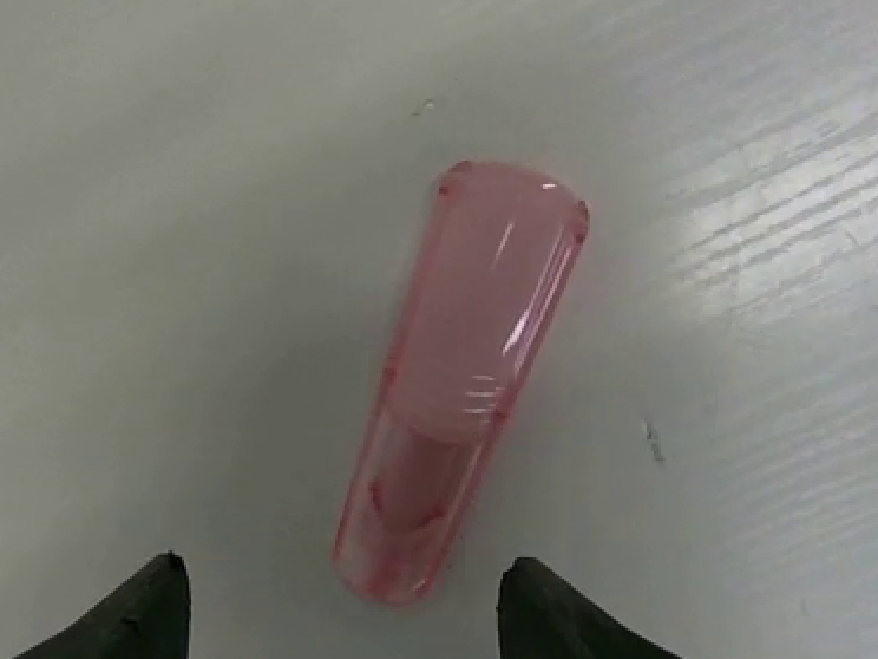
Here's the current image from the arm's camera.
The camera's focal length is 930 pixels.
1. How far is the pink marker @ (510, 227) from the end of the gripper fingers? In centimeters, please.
6.6 cm
